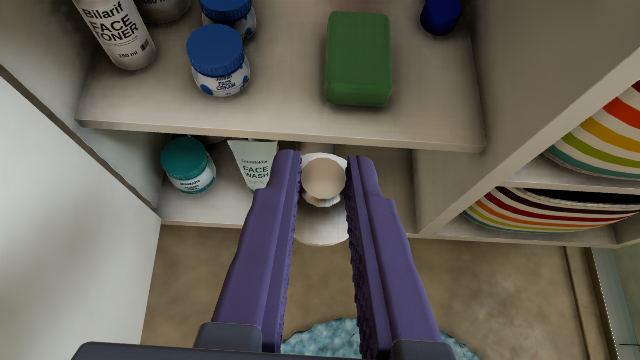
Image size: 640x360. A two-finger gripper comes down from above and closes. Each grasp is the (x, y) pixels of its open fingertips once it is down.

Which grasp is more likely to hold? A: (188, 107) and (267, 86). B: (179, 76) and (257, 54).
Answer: B

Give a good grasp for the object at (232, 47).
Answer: [[180, 76], [258, 60]]

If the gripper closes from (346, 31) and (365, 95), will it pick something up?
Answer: No

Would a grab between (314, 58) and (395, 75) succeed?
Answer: Yes

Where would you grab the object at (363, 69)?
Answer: [[314, 64], [396, 68]]

